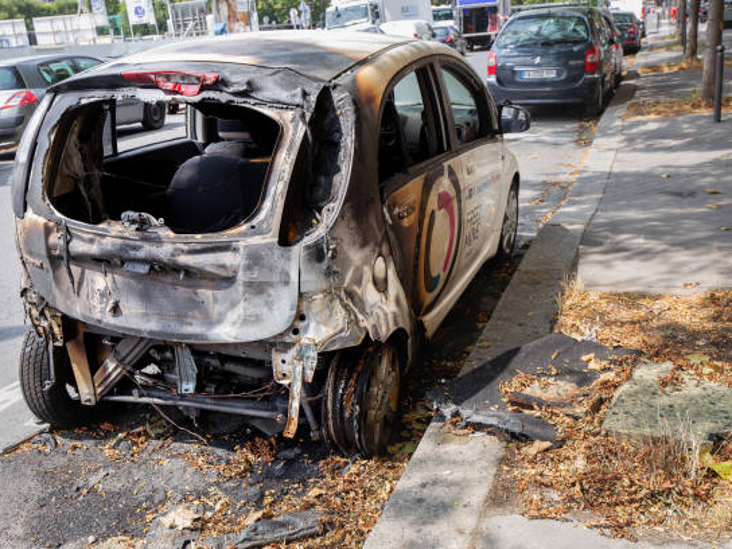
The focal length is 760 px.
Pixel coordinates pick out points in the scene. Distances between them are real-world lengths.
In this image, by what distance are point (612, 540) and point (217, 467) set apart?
1820mm

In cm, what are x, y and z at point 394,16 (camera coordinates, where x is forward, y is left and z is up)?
(3729, -141, 1259)

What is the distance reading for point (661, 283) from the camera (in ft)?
17.3

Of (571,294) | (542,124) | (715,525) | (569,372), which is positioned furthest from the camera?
(542,124)

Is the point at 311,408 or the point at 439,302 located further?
the point at 439,302

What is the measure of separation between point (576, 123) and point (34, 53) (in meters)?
31.2

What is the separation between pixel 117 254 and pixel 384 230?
1.17 meters

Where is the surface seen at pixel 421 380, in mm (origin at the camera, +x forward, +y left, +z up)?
(4395, -321, -608)

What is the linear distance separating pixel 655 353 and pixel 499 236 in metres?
1.89

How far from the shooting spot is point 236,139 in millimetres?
4757

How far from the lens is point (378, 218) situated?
3367 millimetres

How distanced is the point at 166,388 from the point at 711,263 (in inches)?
158

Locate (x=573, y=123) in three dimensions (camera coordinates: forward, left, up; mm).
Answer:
(13542, -3669, 2673)

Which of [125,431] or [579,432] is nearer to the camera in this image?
[579,432]

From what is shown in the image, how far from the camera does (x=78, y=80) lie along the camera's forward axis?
3.49 m

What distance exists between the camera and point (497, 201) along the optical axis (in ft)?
18.0

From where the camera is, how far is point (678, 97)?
14.4 m

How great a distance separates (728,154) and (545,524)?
7617 millimetres

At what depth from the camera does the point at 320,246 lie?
305 cm

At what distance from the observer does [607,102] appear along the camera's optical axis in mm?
15553

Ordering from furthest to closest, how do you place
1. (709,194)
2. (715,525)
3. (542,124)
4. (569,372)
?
(542,124) → (709,194) → (569,372) → (715,525)

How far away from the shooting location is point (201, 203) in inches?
146

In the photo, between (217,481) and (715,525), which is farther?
(217,481)
